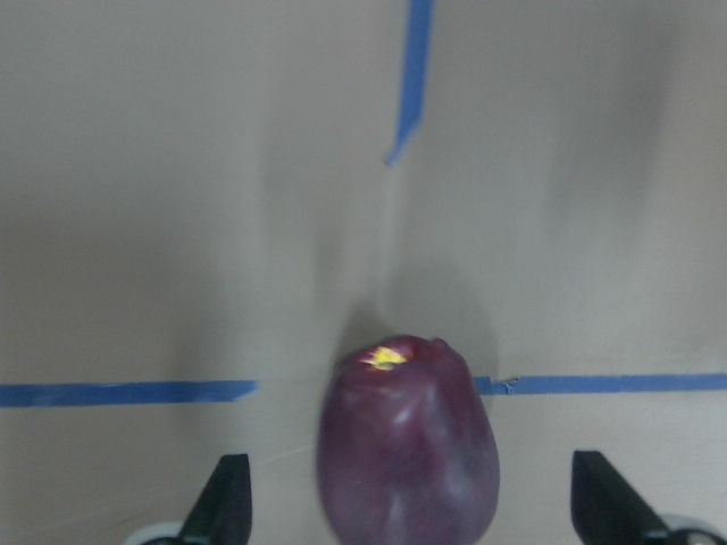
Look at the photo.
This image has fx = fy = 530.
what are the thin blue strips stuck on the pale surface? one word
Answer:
Tape
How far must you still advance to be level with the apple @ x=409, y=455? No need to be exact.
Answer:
2 cm
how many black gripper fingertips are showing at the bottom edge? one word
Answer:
Two
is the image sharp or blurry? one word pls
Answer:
Blurry
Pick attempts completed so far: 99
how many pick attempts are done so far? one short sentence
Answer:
99 pick attempts have been completed so far.
